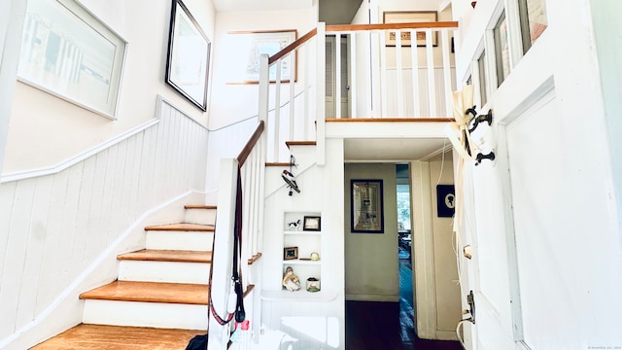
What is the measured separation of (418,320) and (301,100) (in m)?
2.93

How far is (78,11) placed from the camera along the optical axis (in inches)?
60.6

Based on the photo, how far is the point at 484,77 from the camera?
3.31 ft

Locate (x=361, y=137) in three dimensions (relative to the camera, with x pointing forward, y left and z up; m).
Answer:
(2.11, -0.40, 0.30)

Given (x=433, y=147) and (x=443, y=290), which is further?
(x=443, y=290)

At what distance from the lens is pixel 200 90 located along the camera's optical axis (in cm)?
307

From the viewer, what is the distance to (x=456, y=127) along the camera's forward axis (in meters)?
1.01

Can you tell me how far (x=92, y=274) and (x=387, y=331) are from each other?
9.69 ft

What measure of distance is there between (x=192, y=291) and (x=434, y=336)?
265 cm

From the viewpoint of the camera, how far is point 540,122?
596mm

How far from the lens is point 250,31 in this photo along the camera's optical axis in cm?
345

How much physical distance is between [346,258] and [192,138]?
9.89 feet

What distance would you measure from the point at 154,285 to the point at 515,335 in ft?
6.24

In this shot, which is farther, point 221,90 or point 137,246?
point 221,90

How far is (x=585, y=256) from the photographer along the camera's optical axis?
46 cm

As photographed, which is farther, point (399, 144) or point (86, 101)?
point (399, 144)

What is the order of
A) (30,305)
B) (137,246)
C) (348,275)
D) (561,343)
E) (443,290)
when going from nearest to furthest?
(561,343) → (30,305) → (137,246) → (443,290) → (348,275)

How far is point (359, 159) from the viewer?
310cm

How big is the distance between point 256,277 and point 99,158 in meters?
1.32

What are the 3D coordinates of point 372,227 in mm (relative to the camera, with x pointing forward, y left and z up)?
(4461, -1050, -901)

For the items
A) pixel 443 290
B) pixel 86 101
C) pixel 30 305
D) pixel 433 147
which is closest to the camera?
pixel 30 305

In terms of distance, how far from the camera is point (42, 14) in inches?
52.4

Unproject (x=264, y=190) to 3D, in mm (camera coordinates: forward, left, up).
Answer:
(2086, 367, -120)
